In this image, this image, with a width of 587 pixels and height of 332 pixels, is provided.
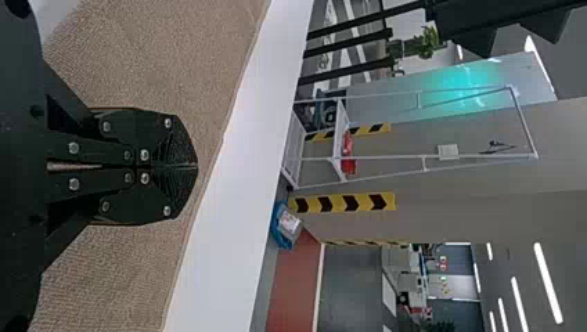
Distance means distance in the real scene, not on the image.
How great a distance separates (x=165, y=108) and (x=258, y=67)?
21.0cm

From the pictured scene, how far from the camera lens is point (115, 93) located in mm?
221

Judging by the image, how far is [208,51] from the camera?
32.5 centimetres

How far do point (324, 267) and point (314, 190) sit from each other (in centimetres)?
111.2

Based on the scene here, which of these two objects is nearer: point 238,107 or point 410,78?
point 238,107

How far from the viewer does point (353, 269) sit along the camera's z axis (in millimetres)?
4037

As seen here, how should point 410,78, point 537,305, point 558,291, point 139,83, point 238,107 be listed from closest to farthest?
point 139,83
point 238,107
point 410,78
point 558,291
point 537,305

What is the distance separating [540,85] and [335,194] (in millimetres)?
1612

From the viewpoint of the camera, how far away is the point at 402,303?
26.302 ft

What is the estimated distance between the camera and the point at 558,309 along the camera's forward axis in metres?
4.547

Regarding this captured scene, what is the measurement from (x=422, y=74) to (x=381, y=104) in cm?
45.7

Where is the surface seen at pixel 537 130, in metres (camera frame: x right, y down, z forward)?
(1.499, -0.213, 1.862)

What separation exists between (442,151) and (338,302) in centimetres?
213.3

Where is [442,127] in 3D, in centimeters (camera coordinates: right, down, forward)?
(103.8, -26.6, 215.5)

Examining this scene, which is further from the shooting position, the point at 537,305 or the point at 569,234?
the point at 537,305

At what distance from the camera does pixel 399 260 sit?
6372mm

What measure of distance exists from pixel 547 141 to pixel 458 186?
575 mm

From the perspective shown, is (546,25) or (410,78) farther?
(410,78)

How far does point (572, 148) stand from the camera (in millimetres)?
1732

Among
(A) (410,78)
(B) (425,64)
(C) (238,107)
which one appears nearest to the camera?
(C) (238,107)

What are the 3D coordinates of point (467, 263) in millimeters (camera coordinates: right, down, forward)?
(6764, 3952, 11927)

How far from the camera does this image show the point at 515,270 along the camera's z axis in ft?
22.073

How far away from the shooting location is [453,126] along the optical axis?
83.75 inches
